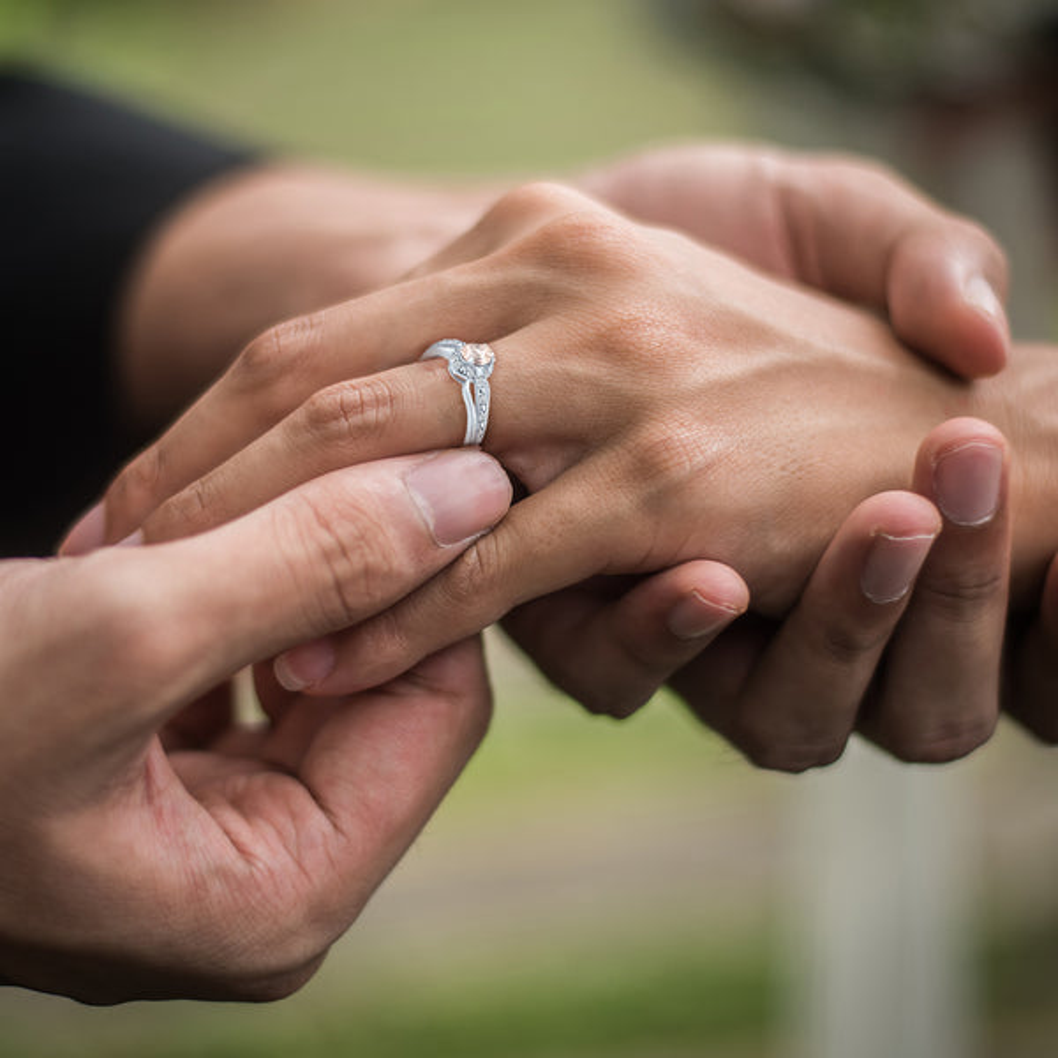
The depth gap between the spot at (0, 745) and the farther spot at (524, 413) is 0.044 meters.
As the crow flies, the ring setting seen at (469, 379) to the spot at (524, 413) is 0.013 meters.
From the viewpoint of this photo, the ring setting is 0.318 meters away.
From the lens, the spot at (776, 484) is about 0.329 meters away.
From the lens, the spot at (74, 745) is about 0.276 meters away.
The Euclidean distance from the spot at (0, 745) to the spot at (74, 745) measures 0.013 meters.
